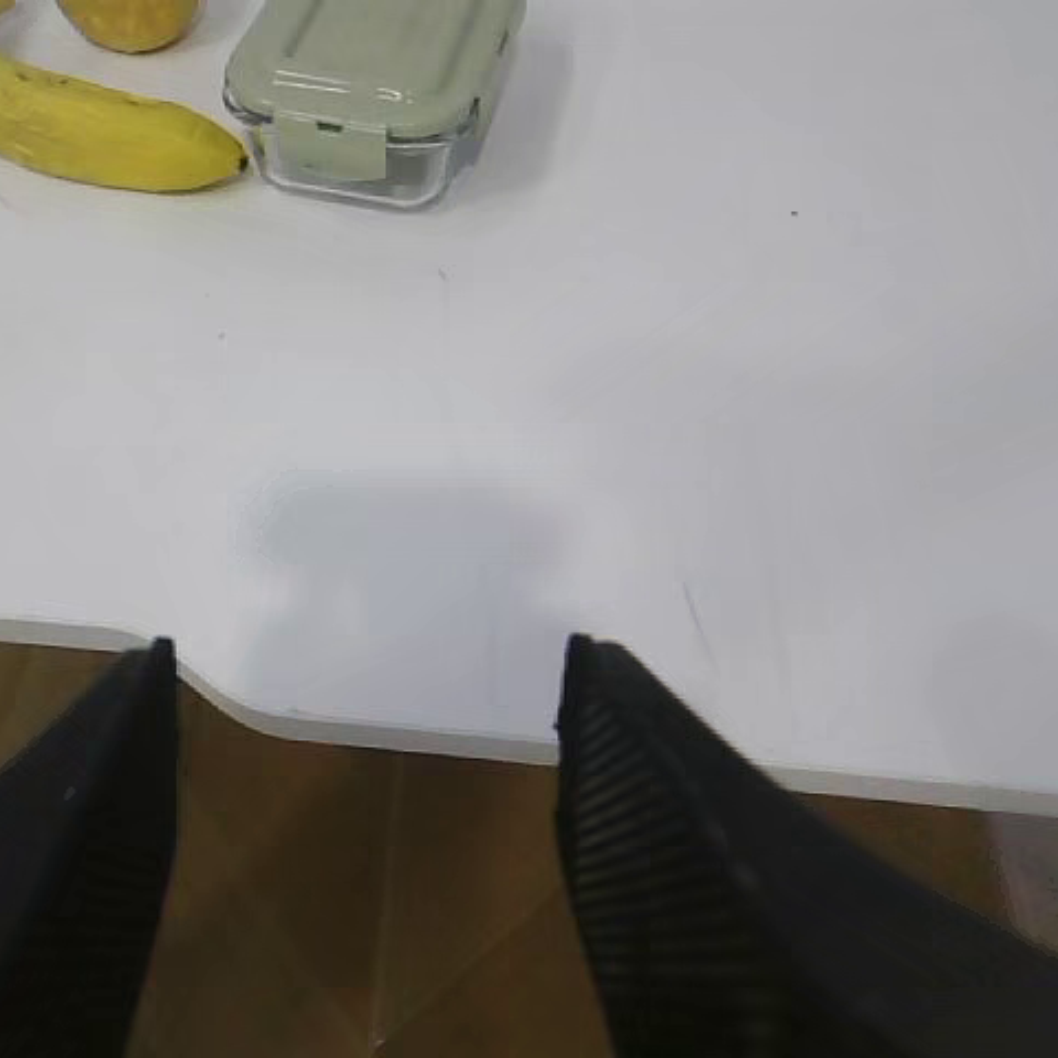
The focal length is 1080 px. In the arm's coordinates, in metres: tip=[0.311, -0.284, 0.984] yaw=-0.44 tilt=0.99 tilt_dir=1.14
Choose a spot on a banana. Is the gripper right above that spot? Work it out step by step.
Banana: at (67, 126)
Where the gripper would land: (362, 980)
Offset right in the image ≈ -0.116 m
Offset up in the image ≈ 0.327 m
Image right, in the arm's axes = (cos(yaw), sin(yaw)) = (cos(-0.44), sin(-0.44)) = (0.905, -0.426)
Image up, in the arm's axes = (-sin(yaw), cos(yaw)) = (0.426, 0.905)
Move = offset right × image right + offset up × image up = -0.116 × (0.905, -0.426) + 0.327 × (0.426, 0.905) = (0.034, 0.345) m
Goal = tip + move = (0.311, -0.284) + (0.034, 0.345) = (0.345, 0.061) m
Distance to move = √(0.034² + 0.345²) = 0.347 m
Lined up (within 0.02 m)? 0.347 ≥ 0.02, so no
